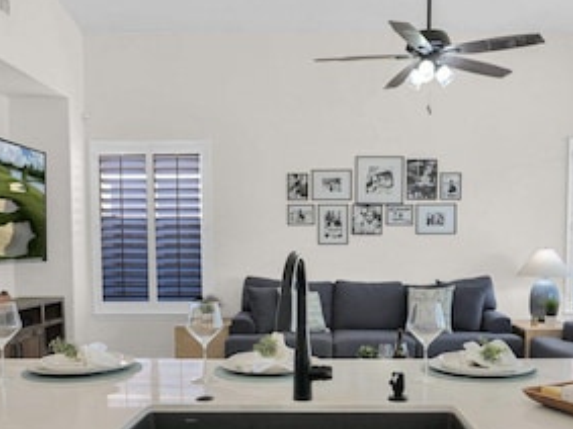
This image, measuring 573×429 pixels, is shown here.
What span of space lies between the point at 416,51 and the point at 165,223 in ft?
11.0

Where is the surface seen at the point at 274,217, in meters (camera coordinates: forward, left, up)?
(5.80, 0.10, -0.04)

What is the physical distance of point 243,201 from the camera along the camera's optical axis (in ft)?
19.1

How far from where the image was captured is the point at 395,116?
18.9 feet

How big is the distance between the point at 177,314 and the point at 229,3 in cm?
261

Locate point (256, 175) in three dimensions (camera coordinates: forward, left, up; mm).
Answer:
(5825, 255, 326)

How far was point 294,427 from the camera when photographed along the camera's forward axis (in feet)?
4.49

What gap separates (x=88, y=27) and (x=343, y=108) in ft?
7.37

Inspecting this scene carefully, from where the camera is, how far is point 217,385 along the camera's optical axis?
1.56m

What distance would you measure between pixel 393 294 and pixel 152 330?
2.16 metres

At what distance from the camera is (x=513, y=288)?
5.70m

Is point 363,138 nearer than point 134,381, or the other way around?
point 134,381

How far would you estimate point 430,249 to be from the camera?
5.73m

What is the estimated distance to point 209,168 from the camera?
5827mm

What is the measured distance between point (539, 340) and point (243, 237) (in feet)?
8.57

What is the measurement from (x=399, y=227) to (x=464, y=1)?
1.86m

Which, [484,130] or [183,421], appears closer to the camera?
[183,421]

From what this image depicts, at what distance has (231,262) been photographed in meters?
5.82

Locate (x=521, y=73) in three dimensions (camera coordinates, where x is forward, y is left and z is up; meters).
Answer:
(5.74, -2.03, 1.19)

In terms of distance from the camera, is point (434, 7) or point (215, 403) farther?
point (434, 7)

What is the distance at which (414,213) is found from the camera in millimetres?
5729
